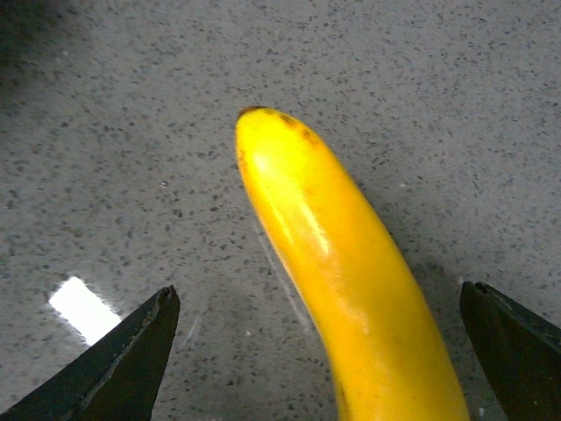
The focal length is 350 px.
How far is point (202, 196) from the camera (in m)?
0.14
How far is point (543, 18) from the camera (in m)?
0.18
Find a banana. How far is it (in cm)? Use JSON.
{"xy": [392, 370], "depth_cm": 9.0}
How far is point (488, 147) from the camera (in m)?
0.15
